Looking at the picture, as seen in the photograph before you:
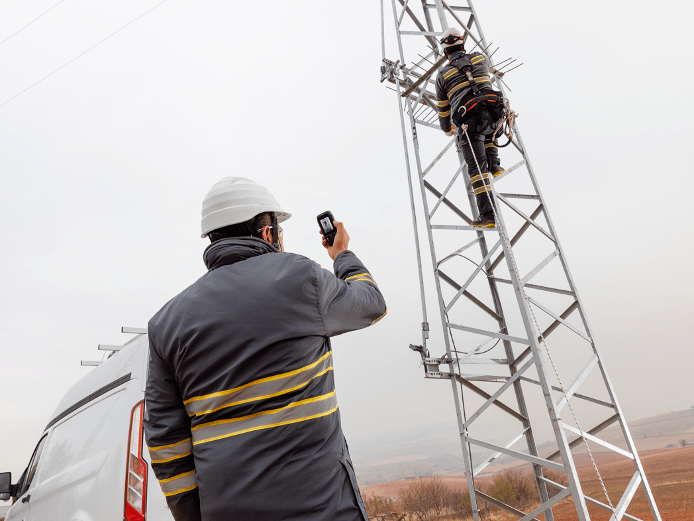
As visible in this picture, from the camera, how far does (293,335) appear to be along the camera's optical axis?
4.49 ft

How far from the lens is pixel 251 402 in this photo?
1.31m

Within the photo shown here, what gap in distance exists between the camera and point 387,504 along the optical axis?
11.5 meters

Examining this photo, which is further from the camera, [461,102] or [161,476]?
[461,102]

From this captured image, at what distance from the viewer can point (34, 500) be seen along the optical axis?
13.5ft

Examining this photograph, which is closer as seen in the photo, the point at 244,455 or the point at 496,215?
the point at 244,455

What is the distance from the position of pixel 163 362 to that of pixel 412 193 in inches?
176

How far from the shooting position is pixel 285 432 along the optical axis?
4.24 ft

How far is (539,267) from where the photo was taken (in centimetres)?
446

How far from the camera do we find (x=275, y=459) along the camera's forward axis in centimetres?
127

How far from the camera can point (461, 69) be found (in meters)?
4.94

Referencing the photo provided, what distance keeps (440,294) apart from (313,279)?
3.64 metres

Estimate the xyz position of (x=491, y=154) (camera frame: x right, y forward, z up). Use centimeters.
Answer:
(163, 520, 119)

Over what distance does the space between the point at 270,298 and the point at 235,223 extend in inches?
17.8

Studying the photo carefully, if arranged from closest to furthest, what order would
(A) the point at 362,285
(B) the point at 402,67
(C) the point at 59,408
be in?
(A) the point at 362,285 < (C) the point at 59,408 < (B) the point at 402,67

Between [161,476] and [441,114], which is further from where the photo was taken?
[441,114]

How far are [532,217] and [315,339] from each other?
4.23m

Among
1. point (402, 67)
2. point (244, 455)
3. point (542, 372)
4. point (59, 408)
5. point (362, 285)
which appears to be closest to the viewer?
point (244, 455)

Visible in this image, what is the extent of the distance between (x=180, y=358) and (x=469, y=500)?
4052 mm

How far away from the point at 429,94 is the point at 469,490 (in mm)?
4607

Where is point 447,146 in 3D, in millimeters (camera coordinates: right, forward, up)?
(1178, 5419, 1336)

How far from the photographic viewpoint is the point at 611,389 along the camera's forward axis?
4.15 meters

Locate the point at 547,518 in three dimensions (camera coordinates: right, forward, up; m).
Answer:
(1.99, 4.61, -2.56)
